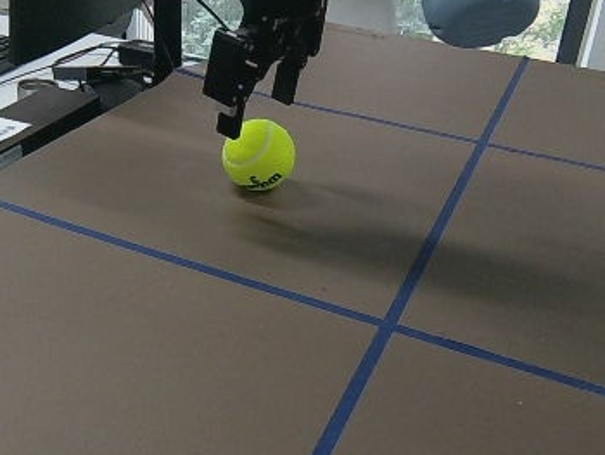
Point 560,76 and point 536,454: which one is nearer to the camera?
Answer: point 536,454
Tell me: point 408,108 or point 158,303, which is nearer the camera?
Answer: point 158,303
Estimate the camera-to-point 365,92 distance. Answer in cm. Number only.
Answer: 103.6
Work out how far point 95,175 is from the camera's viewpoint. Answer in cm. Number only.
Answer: 75.5
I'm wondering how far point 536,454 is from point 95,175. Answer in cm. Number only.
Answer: 46.5
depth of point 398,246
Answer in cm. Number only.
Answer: 69.5
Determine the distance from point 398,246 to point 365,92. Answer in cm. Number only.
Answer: 39.0
